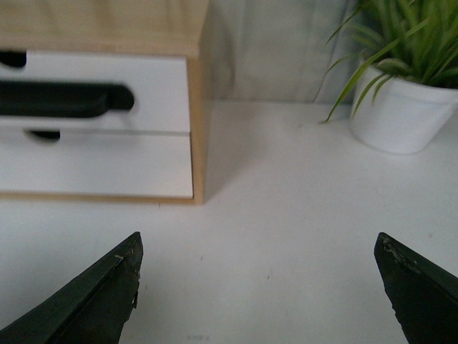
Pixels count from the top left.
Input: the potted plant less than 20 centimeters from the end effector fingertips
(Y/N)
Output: N.
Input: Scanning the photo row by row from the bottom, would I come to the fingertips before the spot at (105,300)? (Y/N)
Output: N.
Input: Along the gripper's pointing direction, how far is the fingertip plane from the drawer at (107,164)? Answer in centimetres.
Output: 21.9 centimeters.
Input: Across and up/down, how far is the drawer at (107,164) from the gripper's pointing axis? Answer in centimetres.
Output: 15.1 centimeters left, 8.6 centimeters down.
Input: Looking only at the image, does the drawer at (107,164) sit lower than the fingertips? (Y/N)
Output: N.
